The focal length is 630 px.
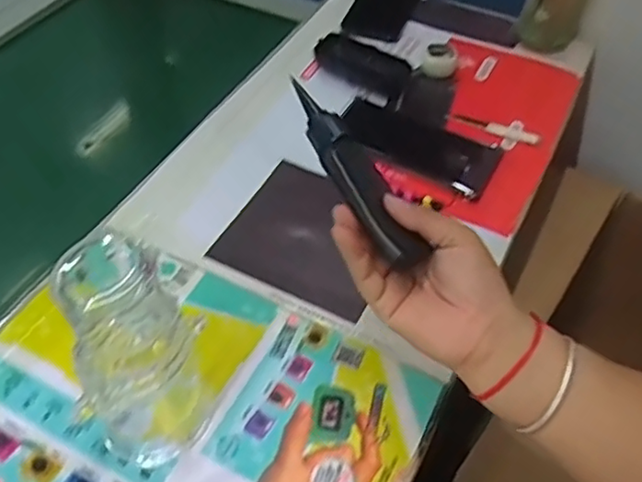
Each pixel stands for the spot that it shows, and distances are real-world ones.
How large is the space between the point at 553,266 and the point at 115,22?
0.711 meters

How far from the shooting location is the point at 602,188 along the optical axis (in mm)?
772

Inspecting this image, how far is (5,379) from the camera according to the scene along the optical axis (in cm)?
46.6

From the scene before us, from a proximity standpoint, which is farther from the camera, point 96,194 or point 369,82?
point 96,194

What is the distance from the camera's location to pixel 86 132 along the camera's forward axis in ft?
3.166

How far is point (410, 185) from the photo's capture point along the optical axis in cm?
60.3

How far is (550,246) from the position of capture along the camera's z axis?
85.5cm

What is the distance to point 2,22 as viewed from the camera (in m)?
0.793

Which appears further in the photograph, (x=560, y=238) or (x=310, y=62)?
(x=560, y=238)

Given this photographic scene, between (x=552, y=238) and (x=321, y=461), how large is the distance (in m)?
0.540

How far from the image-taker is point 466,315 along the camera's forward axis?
1.229 ft

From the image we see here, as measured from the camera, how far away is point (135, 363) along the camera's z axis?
0.360m

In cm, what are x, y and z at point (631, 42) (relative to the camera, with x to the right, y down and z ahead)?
(33.6, -21.5, 68.1)

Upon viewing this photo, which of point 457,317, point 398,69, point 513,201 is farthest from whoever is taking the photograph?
point 398,69

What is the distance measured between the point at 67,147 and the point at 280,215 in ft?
1.631

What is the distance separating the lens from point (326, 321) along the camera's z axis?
0.507 meters

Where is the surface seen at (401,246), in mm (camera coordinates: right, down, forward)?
(49, 4, 384)

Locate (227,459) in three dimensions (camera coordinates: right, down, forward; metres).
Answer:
(-0.065, 0.151, 0.436)

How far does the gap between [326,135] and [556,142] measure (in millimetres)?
342

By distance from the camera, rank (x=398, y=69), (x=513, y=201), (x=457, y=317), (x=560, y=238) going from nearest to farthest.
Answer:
(x=457, y=317), (x=513, y=201), (x=398, y=69), (x=560, y=238)

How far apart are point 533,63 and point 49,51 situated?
654mm

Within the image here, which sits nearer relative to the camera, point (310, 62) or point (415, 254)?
point (415, 254)

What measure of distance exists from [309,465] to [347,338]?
105 millimetres
